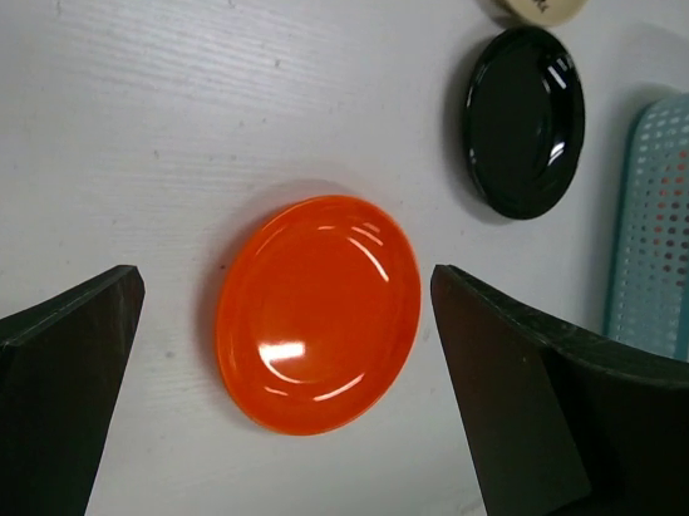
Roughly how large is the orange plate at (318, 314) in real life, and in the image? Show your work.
Physical size ≈ 14.9 cm
Edges: (318, 197), (318, 432)
Size in the image = 432 - 197 = 235 px
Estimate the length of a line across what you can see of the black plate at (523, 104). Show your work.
Physical size ≈ 14.6 cm
Edges: (523, 28), (523, 219)
Size in the image = 219 - 28 = 191 px
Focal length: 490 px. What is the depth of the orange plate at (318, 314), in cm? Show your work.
Distance from the camera = focal length · physical size / size in the image = 490 · 14.9 / 235 = 31.1 cm
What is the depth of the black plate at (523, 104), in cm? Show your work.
Distance from the camera = focal length · physical size / size in the image = 490 · 14.6 / 191 = 37.5 cm
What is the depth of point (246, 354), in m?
0.285
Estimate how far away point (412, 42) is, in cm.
33.6
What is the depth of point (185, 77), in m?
0.260
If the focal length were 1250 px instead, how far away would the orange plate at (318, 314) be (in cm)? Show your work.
Distance from the camera = focal length · physical size / size in the image = 1250 · 14.9 / 235 = 79.3 cm
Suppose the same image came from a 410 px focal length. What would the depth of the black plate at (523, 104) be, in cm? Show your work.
Distance from the camera = focal length · physical size / size in the image = 410 · 14.6 / 191 = 31.3 cm
